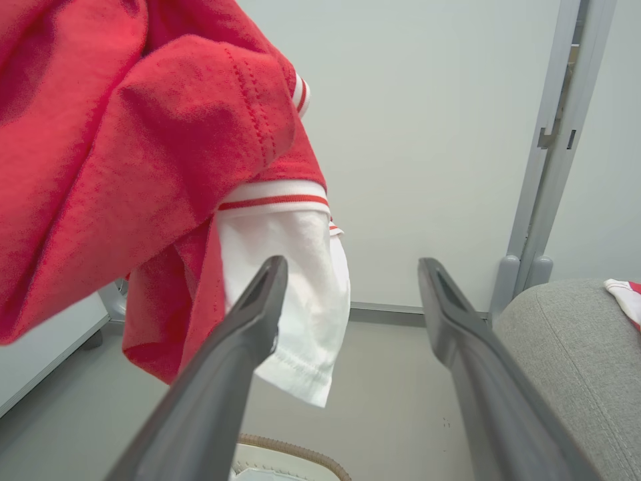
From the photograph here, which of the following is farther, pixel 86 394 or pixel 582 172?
pixel 86 394

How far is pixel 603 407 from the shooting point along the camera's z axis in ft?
0.874

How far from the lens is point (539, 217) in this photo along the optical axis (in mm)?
637

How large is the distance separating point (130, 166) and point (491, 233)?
69.9cm

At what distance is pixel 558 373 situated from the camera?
12.57 inches

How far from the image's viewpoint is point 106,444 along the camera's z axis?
614 millimetres

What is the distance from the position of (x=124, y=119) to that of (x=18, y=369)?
771mm

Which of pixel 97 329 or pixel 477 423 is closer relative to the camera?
pixel 477 423

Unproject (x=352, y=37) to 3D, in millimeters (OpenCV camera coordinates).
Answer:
(56, -358, 569)

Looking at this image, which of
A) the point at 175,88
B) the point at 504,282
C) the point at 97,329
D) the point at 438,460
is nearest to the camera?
the point at 175,88

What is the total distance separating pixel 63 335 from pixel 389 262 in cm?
72.0

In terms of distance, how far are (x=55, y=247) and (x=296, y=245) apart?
0.279ft

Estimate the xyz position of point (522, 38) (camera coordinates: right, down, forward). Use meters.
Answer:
(0.337, -0.338, 0.517)

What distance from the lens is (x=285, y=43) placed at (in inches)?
23.39

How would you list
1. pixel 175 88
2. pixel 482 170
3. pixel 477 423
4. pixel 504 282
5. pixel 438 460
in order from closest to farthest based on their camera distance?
pixel 477 423 → pixel 175 88 → pixel 438 460 → pixel 482 170 → pixel 504 282

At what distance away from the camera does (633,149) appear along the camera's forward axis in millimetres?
545

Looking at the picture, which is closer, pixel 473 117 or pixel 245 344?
pixel 245 344

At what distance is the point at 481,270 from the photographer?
0.711 m

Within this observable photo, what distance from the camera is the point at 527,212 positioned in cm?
63.9

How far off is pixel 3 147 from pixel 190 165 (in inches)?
2.18

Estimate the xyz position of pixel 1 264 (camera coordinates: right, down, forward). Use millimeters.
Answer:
(-96, 7, 100)

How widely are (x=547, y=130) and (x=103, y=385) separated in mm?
1048

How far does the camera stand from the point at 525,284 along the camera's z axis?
0.695 metres
